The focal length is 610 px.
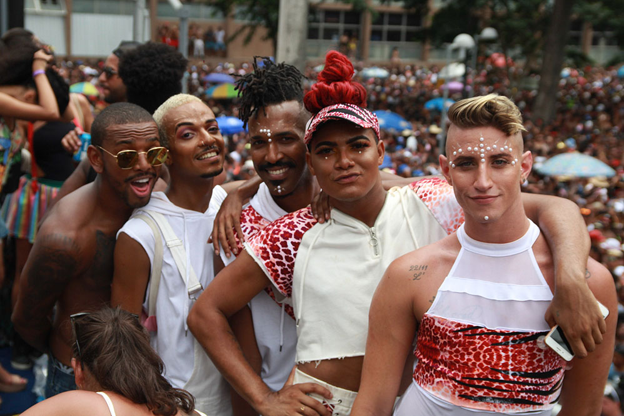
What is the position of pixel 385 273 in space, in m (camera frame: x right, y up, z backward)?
(0.27, -0.24, -2.28)

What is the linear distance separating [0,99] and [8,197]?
44.2 inches

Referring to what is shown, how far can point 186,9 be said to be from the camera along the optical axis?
6.03 metres

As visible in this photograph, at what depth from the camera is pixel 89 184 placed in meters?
3.12

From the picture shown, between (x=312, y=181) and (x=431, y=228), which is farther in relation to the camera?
(x=312, y=181)

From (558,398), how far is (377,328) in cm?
74

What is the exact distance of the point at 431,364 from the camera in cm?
218

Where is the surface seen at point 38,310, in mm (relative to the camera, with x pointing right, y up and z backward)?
(-1339, -500, -3000)

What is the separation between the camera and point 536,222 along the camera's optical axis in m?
2.34

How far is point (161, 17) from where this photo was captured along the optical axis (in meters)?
34.6

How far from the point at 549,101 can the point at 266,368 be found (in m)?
21.8

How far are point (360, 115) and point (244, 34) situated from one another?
110 feet

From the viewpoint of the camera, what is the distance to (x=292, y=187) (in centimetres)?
286

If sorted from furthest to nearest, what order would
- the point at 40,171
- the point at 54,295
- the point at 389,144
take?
1. the point at 389,144
2. the point at 40,171
3. the point at 54,295

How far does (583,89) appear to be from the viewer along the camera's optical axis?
2823cm

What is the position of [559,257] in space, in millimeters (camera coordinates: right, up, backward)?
(820, -165, -2031)

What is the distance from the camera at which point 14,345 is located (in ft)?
17.0

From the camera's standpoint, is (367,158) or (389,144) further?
(389,144)

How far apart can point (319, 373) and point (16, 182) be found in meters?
3.37

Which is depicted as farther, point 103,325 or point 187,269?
point 187,269

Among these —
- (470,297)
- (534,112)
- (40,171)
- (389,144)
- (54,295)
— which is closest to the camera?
(470,297)

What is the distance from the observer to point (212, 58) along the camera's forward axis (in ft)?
113

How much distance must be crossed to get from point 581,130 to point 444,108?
19.7 ft
